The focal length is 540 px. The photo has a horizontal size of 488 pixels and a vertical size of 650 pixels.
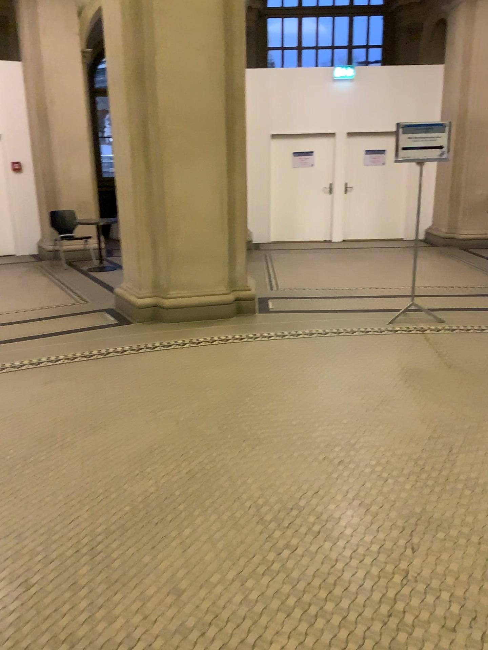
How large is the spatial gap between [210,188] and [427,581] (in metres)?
3.88

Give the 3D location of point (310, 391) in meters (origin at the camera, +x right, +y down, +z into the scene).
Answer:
(0.43, 0.47, 3.47)

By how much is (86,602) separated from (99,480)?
0.74m

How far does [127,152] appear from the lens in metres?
4.86

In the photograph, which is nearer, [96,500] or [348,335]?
[96,500]

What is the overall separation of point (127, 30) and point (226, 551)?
14.0ft

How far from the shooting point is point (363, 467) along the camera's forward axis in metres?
2.57

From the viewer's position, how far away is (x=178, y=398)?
3.39 m

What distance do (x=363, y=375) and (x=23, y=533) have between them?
235 centimetres

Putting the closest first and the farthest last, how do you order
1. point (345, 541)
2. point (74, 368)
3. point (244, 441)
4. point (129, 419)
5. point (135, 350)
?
point (345, 541), point (244, 441), point (129, 419), point (74, 368), point (135, 350)

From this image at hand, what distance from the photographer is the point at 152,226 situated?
4.95m

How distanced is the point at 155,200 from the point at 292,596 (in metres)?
3.81

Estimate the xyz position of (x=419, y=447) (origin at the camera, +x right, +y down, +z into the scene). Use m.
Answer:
(0.90, 0.66, 2.74)

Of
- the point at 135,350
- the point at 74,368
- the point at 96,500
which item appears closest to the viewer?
the point at 96,500

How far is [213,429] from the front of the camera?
299 centimetres

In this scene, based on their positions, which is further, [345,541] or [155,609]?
[345,541]

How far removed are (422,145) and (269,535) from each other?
388 centimetres

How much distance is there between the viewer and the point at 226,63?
473 cm

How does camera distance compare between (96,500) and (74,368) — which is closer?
(96,500)

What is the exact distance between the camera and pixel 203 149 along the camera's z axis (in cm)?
487

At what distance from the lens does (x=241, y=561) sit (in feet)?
6.46

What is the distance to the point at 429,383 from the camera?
3561 mm

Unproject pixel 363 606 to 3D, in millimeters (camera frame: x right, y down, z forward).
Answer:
(392, 940, 1754)
